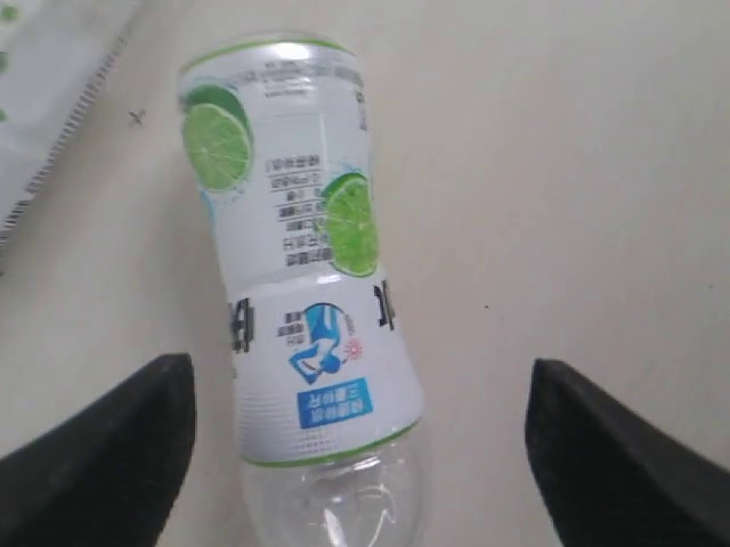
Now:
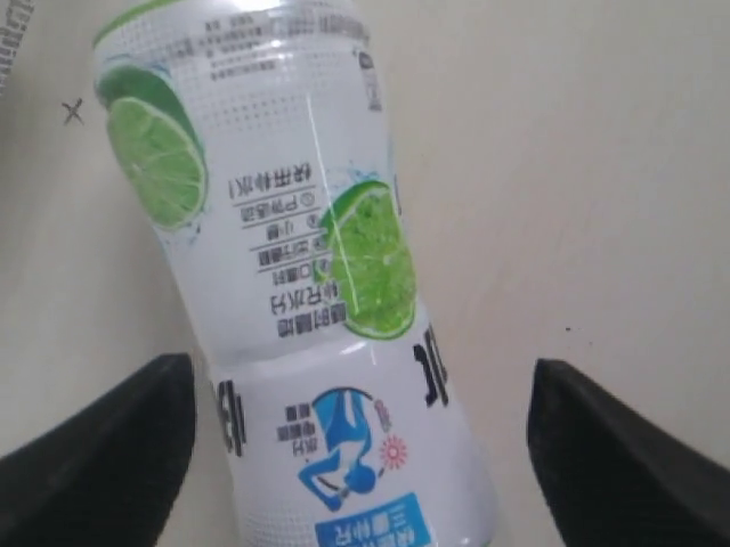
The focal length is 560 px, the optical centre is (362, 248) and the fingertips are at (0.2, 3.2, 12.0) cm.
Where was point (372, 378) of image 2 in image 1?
[344, 300]
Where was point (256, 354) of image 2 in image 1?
[267, 278]
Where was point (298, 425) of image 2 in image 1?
[292, 326]
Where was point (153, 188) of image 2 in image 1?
[213, 163]
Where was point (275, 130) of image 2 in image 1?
[300, 132]
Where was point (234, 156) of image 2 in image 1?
[272, 145]
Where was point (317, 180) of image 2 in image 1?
[322, 166]
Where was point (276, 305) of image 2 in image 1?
[287, 245]
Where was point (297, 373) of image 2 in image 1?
[295, 291]
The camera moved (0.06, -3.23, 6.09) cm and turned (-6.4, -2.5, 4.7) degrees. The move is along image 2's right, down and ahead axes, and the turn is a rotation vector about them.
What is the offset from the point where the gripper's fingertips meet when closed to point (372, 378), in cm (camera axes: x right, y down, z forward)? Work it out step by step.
Match in image 1: (344, 300)
Lens distortion: small
Corrected for the turn = (344, 300) rotated by (6.4, 2.5, -4.7) degrees = (370, 238)
Disparity in y = 238 − 378 = -140 px
Pixels from centre = 238 − 248 = -10 px
Depth = (focal length × move down − pixels from centre × move ahead) / disparity = (560 × (-3.23) − (-10) × 6.09) / (-140) = (-1808.8 − (-60.9)) / (-140) = -1747.9 / (-140) = 12.5 cm
Right of the camera = (x − centre x) × depth / focal length = (372 − 362) × 12.5 / 560 = 0.2 cm
Down from the camera = (y − centre y) × depth / focal length = (378 − 248) × 12.5 / 560 = 2.9 cm
From the fingertips = (right, down, depth) − fingertips = (0.2, 2.9, 12.5) − (0.2, 3.2, 12.0) = (0.0, -0.3, 0.5) cm
Between the fingers? maybe
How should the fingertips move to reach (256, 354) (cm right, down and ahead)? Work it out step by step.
Match in image 1: (267, 278)
Lens distortion: small
Corrected for the turn = (267, 278) rotated by (6.4, 2.5, -4.7) degrees = (292, 222)
Disparity in y = 222 − 354 = -132 px
Pixels from centre = 222 − 248 = -26 px
Depth = (focal length × move down − pixels from centre × move ahead) / disparity = (560 × (-3.23) − (-26) × 6.09) / (-132) = (-1808.8 − (-158.34)) / (-132) = -1650.46 / (-132) = 12.5 cm
Right of the camera = (x − centre x) × depth / focal length = (256 − 362) × 12.5 / 560 = -2.4 cm
Down from the camera = (y − centre y) × depth / focal length = (354 − 248) × 12.5 / 560 = 2.4 cm
From the fingertips = (right, down, depth) − fingertips = (-2.4, 2.4, 12.5) − (0.2, 3.2, 12.0) = (-2.6, -0.8, 0.5) cm
Between the fingers? maybe
